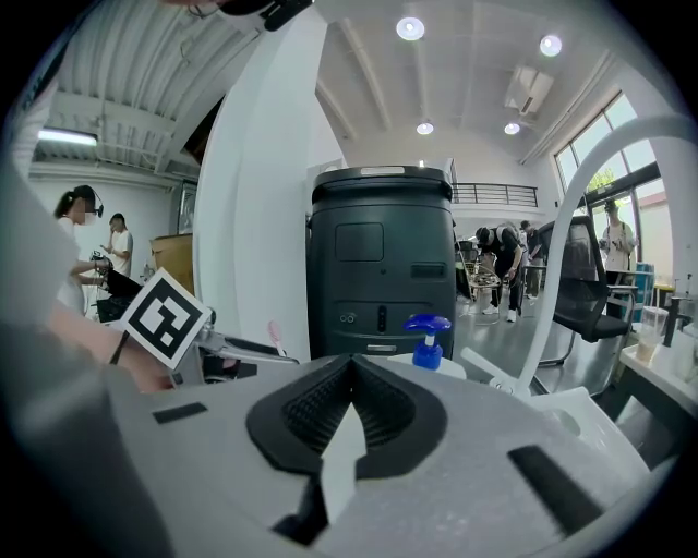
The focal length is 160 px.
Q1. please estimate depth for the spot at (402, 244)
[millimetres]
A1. Approximately 506 mm

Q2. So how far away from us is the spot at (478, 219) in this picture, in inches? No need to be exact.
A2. Approximately 175 in

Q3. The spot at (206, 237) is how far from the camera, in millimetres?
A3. Approximately 291 mm

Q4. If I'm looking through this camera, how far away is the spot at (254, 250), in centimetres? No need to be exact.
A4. Approximately 34 cm

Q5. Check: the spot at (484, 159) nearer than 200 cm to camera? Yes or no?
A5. No

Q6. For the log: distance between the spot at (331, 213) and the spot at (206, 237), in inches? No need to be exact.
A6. Approximately 15 in

